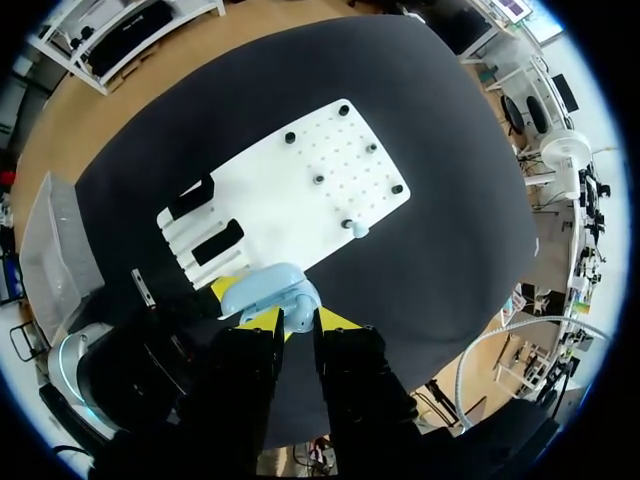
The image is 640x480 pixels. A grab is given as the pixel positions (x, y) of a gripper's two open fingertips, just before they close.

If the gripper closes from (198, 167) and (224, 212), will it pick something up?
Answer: Yes

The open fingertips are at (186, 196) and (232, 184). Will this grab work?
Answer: No

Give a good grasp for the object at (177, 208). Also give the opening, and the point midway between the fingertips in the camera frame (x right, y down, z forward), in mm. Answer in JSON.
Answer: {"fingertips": [[190, 185], [205, 213]], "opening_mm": 41, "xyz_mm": [-127, -40, 221]}

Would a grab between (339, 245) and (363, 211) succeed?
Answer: Yes

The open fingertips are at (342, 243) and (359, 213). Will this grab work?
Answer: Yes

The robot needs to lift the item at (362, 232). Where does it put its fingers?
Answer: [[340, 239], [362, 216]]

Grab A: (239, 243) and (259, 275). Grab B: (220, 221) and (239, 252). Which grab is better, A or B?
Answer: B

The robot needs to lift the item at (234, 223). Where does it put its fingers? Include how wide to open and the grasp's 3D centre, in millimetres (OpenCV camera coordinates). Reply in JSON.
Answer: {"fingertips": [[212, 226], [233, 258]], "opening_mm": 44, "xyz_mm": [-95, 10, 225]}

